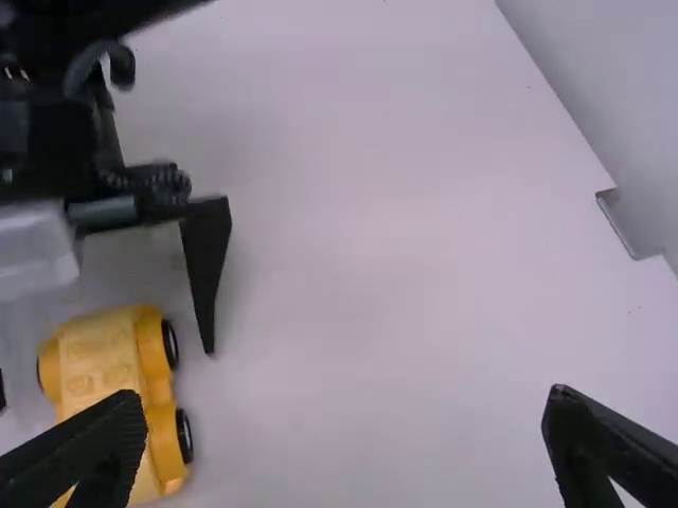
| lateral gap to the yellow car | Left 0.11 meters |
